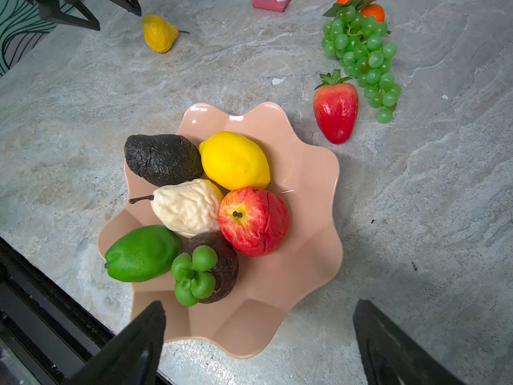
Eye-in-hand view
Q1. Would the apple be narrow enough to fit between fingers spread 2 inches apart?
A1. No.

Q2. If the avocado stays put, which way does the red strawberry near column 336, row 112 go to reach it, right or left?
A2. Left.

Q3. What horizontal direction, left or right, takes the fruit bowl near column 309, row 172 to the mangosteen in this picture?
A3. Left.

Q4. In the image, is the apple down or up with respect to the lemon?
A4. Down.

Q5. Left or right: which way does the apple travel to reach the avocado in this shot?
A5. Left.

